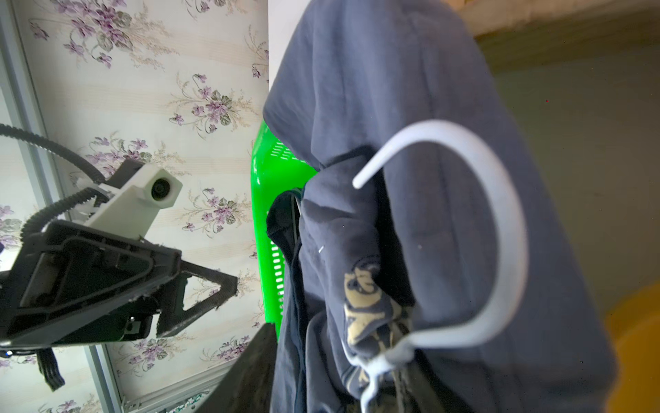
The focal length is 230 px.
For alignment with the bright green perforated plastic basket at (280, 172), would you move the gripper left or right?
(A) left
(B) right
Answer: A
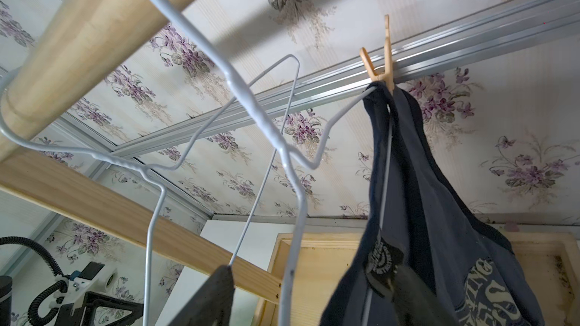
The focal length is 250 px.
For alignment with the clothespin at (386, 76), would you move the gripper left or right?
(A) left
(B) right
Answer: B
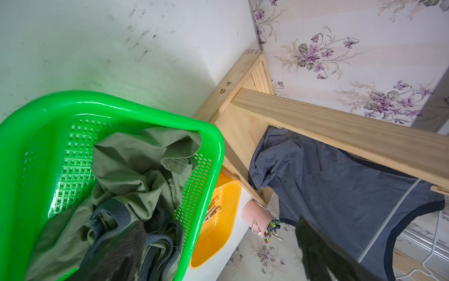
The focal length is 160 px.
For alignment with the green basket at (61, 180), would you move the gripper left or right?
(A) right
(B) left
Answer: B
